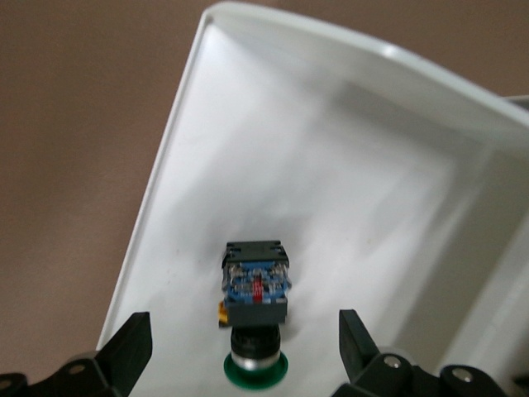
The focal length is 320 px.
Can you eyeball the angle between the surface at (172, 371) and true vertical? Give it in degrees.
77
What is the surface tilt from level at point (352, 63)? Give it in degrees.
50
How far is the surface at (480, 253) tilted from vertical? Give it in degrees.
33
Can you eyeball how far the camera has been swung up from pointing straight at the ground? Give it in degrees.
17
